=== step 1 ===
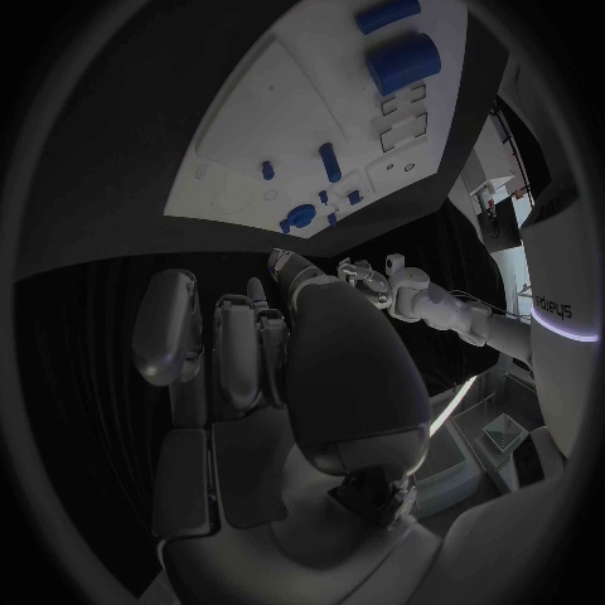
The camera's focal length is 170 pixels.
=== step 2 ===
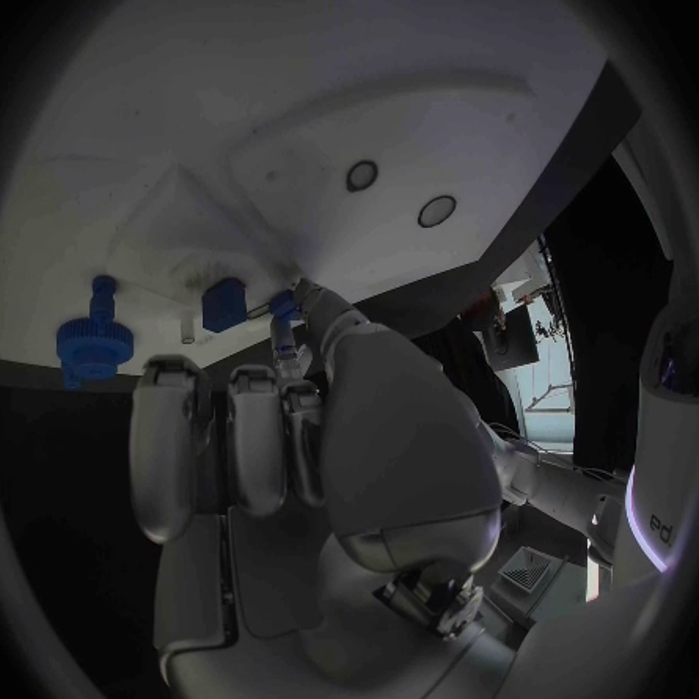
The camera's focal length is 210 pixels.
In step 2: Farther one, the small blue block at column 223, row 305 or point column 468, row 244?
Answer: Looks like point column 468, row 244.
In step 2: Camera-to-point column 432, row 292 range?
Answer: Maybe 10.7in.
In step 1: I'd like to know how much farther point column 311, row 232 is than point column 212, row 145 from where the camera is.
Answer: I'd say 14.4in.
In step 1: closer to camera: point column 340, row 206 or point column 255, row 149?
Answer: Point column 255, row 149.
